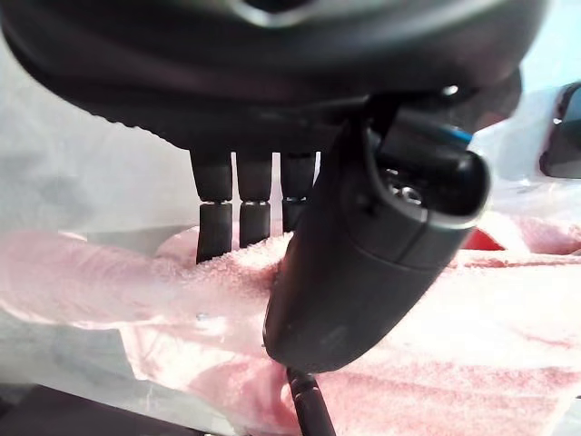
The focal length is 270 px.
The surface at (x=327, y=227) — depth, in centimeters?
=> I'd say 6.2 cm.
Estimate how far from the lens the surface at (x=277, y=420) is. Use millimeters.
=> Estimated at 200 mm.
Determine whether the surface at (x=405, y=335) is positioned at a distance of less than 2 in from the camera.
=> No.
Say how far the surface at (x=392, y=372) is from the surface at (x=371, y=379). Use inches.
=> Best guess: 0.6 in.
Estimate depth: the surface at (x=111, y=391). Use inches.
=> Somewhere near 17.6 in.
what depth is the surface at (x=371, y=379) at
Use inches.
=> It's about 6.3 in away.
